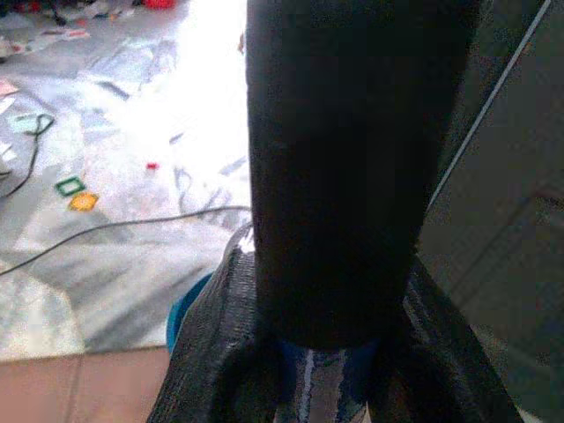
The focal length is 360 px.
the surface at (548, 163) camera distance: 51.8 cm.
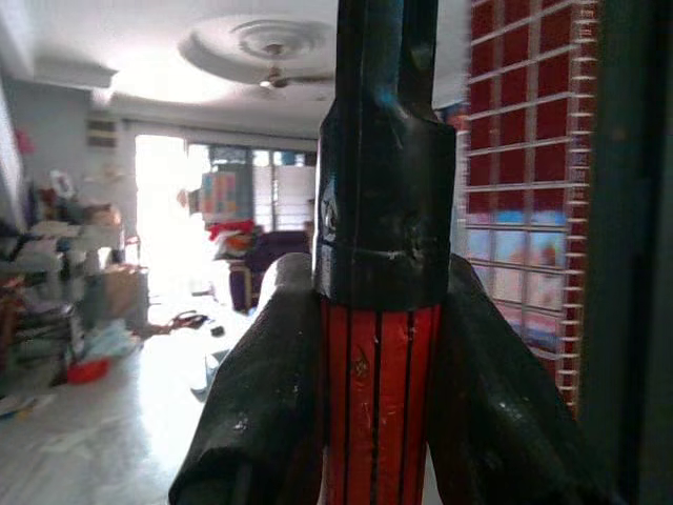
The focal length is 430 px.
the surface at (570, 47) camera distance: 51.6 cm.
